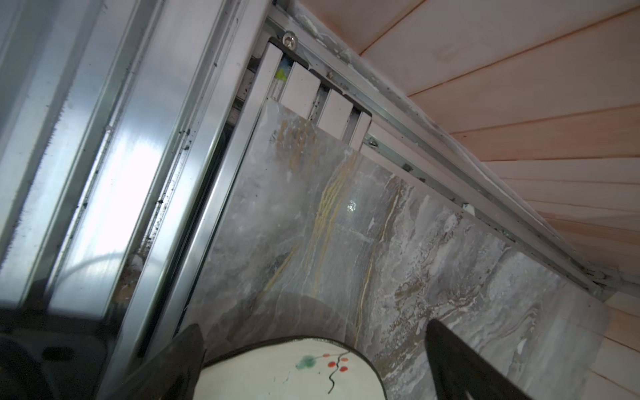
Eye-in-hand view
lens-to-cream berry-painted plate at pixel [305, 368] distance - 146mm.
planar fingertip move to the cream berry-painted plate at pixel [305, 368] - Left: 6mm, down: 67mm.
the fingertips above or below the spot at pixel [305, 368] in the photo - Above.
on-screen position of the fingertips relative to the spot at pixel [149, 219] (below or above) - Below.
